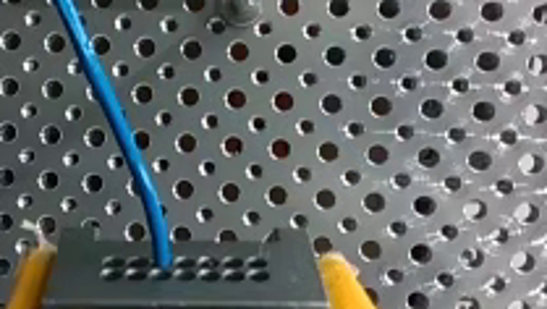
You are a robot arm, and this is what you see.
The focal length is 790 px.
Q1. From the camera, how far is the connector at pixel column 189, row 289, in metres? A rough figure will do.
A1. 0.11m

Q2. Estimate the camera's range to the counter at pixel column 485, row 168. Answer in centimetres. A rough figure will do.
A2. 33cm

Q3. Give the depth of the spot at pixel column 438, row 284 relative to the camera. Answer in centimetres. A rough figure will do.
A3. 33cm

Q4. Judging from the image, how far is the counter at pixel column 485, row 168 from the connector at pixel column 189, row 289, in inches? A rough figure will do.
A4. 10in

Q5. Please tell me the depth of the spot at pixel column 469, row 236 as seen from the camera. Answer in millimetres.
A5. 330mm

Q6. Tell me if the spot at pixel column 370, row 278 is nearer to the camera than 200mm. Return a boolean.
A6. false

